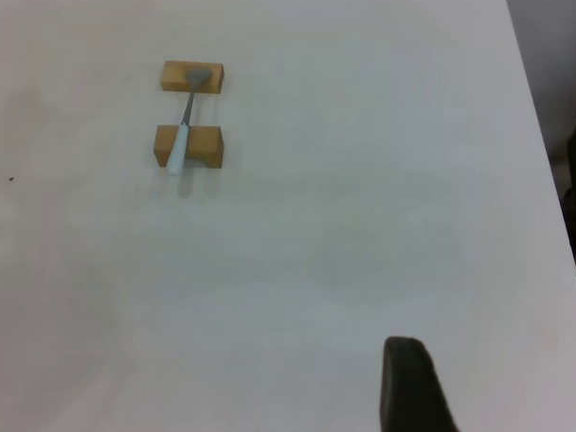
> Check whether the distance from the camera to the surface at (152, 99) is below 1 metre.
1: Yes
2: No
1
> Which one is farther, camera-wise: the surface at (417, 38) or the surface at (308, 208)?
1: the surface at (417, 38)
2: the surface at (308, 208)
1
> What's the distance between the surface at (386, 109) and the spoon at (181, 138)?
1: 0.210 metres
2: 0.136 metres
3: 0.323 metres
1
